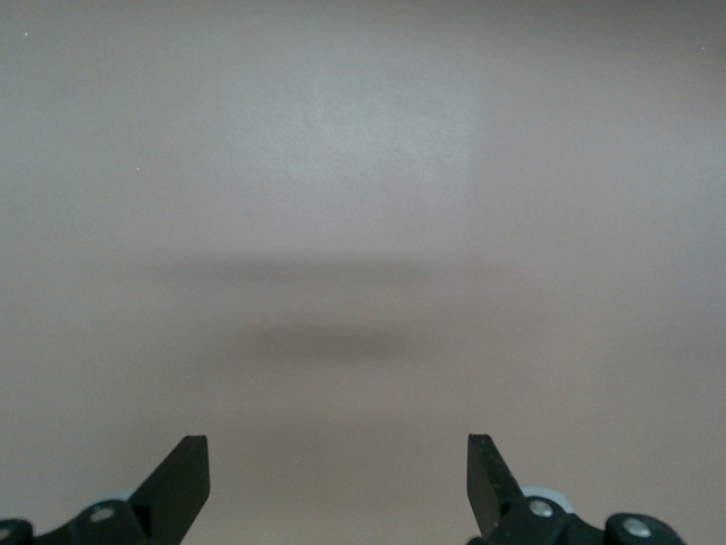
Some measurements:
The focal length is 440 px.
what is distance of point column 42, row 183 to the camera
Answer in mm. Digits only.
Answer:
496
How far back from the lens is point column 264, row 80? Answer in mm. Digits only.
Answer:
490
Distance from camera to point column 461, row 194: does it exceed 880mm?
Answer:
No.
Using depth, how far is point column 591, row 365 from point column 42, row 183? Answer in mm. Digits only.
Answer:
709
